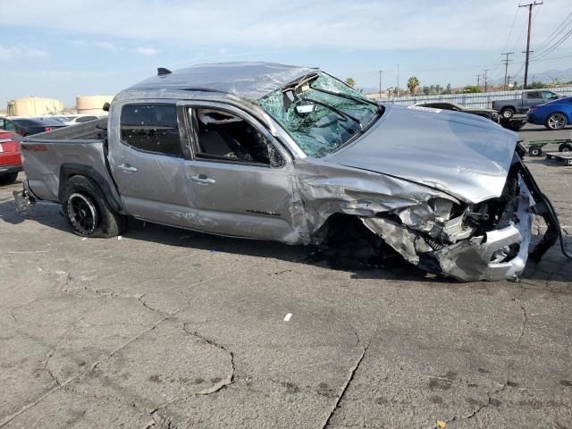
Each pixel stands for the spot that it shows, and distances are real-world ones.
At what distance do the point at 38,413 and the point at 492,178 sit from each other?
3.47 meters

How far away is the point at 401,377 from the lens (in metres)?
2.96

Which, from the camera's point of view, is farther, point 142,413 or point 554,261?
point 554,261

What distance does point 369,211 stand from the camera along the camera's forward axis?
157 inches

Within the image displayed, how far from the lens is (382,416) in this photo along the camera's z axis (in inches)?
104

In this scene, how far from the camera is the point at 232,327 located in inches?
147

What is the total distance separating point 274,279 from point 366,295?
3.02 ft

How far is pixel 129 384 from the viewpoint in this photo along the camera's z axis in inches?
121

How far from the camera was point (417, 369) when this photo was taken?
3.04m

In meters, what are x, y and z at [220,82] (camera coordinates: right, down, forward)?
(-0.66, -1.33, 4.98)

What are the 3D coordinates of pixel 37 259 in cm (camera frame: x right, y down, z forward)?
(-286, 52, 568)

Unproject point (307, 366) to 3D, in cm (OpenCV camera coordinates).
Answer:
(14, 97, 314)

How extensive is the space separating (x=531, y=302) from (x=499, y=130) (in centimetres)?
191

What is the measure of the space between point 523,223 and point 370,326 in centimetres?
161

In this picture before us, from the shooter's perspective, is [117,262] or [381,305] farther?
[117,262]

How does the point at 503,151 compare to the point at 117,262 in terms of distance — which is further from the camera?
the point at 117,262

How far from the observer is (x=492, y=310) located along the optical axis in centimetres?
371

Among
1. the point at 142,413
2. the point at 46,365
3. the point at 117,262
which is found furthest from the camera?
the point at 117,262

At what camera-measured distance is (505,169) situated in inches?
153

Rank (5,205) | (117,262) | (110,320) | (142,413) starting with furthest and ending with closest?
(5,205), (117,262), (110,320), (142,413)

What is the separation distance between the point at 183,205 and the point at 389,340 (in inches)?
105

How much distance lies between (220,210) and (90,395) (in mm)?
2268

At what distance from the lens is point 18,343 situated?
3.68 metres
